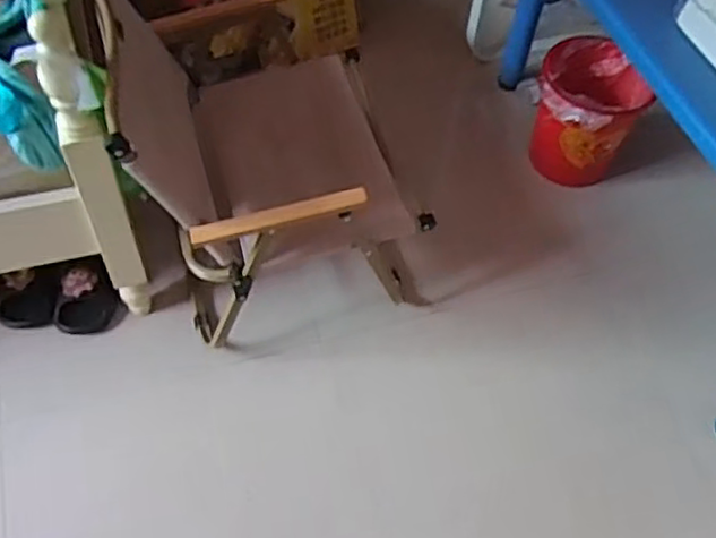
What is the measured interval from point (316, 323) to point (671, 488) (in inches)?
29.96

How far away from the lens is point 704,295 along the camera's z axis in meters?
1.492

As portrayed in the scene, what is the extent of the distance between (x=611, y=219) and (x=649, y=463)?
52.7 centimetres

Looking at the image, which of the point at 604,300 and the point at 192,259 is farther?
the point at 604,300

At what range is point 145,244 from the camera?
133.8cm

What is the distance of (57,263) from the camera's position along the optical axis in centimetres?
138.8

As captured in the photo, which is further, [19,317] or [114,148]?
[19,317]

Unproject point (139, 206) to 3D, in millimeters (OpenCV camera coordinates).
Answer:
(-367, -105, 1271)

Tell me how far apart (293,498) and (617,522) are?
60.6cm

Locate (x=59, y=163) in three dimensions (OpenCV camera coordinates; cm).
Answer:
(-43.2, -15.3, 109.5)

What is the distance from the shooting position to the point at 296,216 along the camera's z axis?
3.805ft

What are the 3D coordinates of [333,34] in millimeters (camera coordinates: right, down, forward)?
(-60, -569, 1815)

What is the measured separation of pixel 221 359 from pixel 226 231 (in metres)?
0.452

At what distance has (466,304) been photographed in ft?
5.072

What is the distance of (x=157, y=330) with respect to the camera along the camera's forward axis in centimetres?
151.1

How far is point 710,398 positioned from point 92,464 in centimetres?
118.5

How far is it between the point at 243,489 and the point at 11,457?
1.327ft

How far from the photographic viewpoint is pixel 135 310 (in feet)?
4.823

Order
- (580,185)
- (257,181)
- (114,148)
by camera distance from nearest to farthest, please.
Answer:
(114,148)
(257,181)
(580,185)

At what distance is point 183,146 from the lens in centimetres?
129.4

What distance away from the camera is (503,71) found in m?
1.861

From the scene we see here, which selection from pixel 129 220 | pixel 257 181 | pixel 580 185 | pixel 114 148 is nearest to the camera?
pixel 114 148
